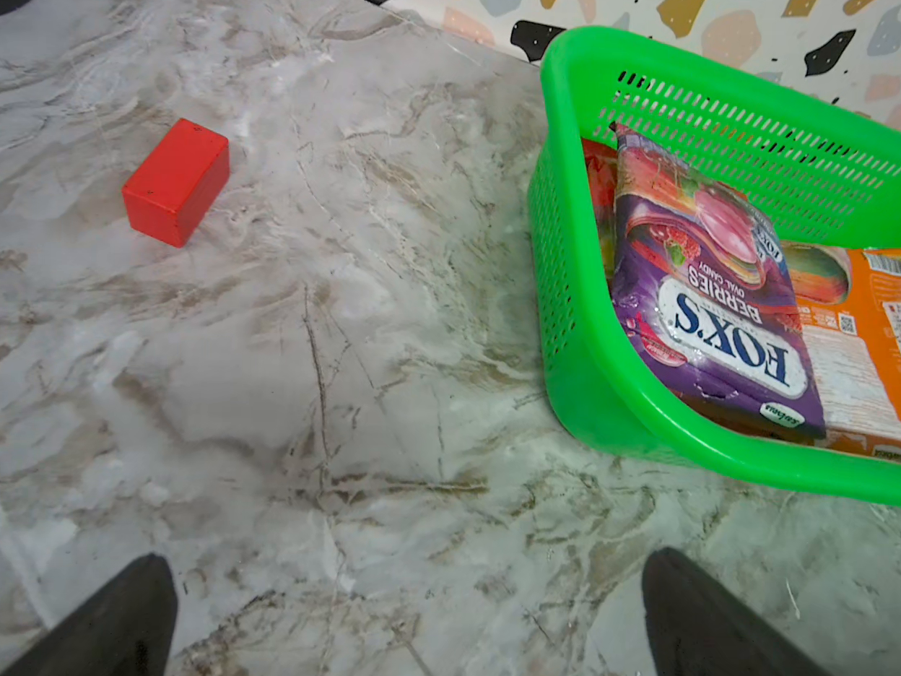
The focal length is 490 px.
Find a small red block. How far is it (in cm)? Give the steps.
Pixel: (177, 183)
Endpoints: (142, 232), (210, 130)
Size in pixels = sqrt((210 - 142)^2 + (232 - 130)^2) = 123 px
Actual size ≈ 6.1 cm
Depth = focal length * actual size / size in pixels = 490 * 6.1 / 123 = 24.3 cm
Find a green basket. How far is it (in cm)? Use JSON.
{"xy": [855, 185], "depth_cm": 36.2}
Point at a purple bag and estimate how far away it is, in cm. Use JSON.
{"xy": [701, 279], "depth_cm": 24.4}
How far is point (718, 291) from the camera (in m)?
0.246
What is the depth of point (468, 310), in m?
0.290
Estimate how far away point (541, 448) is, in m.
0.259
